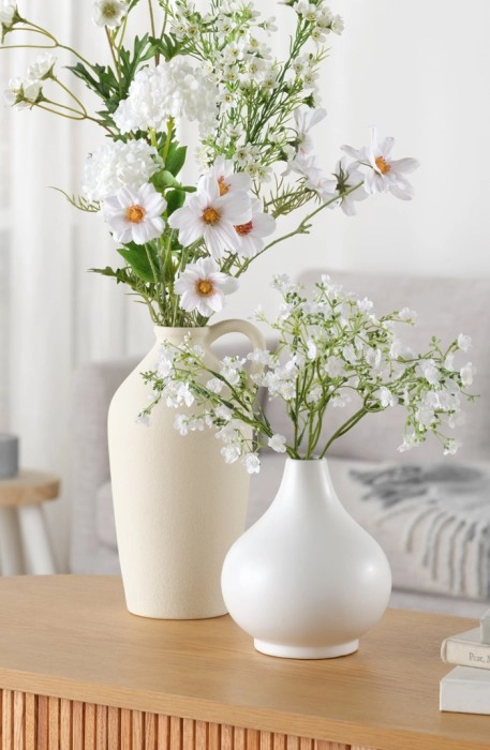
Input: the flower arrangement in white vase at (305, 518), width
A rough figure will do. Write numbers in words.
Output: one foot
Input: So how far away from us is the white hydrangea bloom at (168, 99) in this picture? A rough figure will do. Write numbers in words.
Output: seven feet
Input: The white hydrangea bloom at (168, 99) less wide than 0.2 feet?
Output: no
